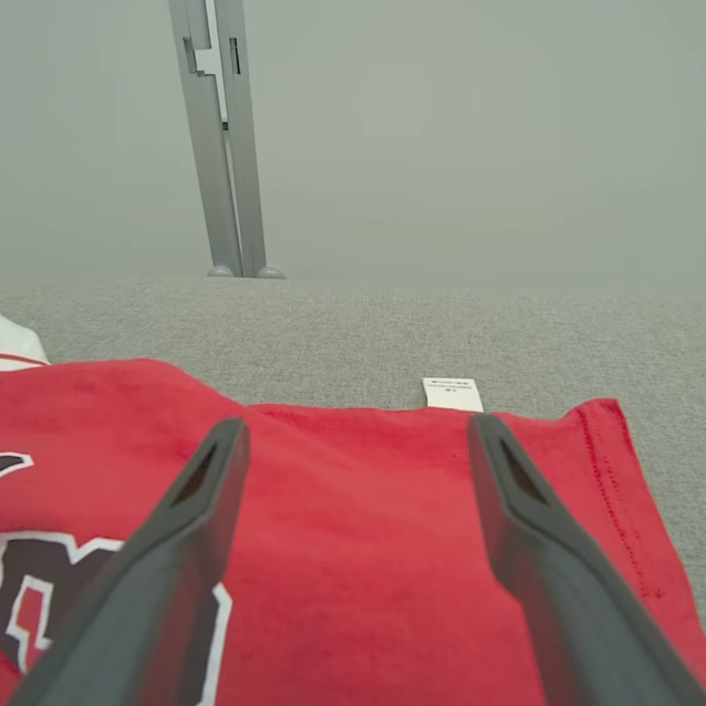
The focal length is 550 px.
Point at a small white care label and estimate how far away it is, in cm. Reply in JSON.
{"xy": [453, 393], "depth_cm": 26.1}
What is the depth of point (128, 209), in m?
0.704
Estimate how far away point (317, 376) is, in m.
0.280
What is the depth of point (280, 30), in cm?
57.2
